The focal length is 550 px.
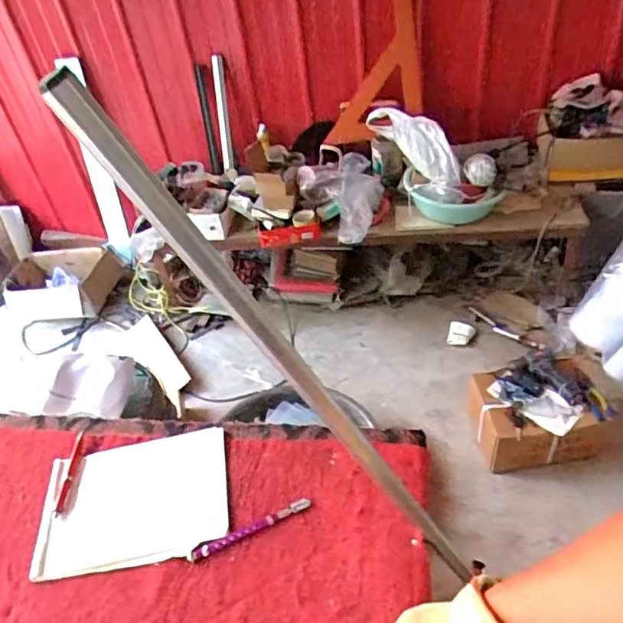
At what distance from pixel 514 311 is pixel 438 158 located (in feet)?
2.363

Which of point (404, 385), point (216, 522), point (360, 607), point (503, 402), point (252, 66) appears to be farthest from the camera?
point (252, 66)

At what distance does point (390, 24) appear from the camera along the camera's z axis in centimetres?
254.0

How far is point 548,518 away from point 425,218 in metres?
1.215

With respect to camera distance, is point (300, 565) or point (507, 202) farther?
point (507, 202)

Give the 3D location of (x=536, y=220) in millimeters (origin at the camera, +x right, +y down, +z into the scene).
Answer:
(920, -371, 2263)

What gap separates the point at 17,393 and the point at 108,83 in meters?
1.443

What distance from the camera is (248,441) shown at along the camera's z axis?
824 millimetres

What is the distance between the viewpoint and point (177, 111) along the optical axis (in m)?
2.484

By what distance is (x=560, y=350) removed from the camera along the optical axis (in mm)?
2081

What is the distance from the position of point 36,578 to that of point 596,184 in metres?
2.537

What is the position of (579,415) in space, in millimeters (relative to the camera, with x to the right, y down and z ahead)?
(789, 305, 1626)

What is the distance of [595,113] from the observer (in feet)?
8.244

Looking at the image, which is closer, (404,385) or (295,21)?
(404,385)

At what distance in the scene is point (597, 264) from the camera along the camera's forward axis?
241.9 centimetres

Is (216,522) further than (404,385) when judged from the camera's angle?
No

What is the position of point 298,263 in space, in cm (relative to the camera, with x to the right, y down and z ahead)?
(-6.0, -21.4, 246.9)

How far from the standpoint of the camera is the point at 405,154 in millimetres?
2495

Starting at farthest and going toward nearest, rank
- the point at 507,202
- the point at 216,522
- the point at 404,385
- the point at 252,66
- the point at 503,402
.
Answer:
the point at 252,66 > the point at 507,202 > the point at 404,385 > the point at 503,402 > the point at 216,522

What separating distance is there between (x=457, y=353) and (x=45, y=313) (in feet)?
6.304

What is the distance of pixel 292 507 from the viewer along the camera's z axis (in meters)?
0.744

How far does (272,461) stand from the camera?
31.64 inches

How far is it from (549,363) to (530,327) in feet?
1.747
